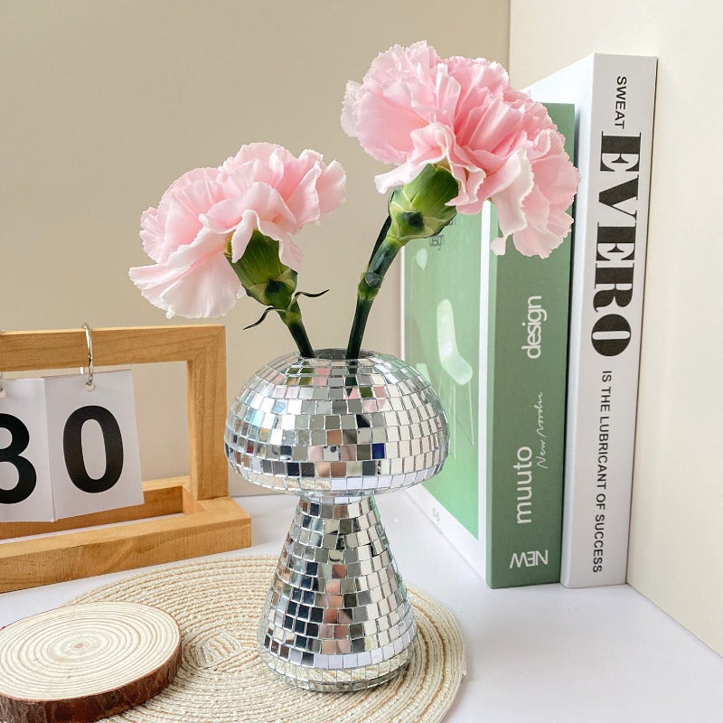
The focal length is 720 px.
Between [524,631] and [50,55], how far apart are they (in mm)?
704

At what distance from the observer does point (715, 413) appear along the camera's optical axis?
0.51 m

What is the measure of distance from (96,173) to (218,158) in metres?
0.13

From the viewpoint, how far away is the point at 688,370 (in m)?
0.54

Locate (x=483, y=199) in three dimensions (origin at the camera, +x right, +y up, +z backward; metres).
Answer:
(0.07, 0.09, -0.40)

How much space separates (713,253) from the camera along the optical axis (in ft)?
1.68

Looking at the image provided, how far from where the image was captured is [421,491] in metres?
0.80

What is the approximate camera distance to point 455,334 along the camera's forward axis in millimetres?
679

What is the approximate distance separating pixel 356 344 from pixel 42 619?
11.5 inches

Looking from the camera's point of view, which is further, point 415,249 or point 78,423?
point 415,249

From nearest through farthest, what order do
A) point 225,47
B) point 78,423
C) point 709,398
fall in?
point 709,398 → point 78,423 → point 225,47

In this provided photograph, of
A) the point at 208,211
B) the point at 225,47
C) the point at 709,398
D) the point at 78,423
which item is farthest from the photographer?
the point at 225,47

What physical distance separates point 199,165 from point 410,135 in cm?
44

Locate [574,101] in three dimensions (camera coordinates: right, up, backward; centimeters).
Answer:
(17, 21, -58)

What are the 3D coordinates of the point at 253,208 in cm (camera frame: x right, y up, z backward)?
(-6, 9, -43)

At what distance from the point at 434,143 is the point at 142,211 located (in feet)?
1.58

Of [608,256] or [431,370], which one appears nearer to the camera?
[608,256]

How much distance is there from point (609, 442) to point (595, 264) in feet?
0.49

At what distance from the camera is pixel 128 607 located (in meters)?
0.52

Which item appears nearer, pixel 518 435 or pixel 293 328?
pixel 293 328

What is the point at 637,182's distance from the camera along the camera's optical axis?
58 cm

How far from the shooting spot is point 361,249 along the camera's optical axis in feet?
2.81

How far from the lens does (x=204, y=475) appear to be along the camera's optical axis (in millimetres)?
743
